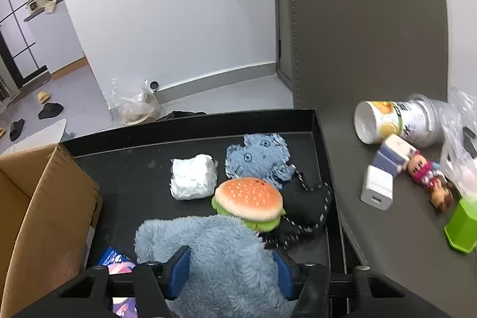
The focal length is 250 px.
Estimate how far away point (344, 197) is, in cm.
26.3
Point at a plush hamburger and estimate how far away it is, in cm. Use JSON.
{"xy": [247, 199], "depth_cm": 18.9}
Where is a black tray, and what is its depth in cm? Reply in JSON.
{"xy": [132, 172], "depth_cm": 27.2}
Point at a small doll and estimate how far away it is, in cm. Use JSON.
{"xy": [431, 179], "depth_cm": 24.5}
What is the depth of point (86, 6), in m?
0.656
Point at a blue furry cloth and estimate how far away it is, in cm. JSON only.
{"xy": [257, 157], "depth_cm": 23.0}
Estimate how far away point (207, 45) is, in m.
0.999
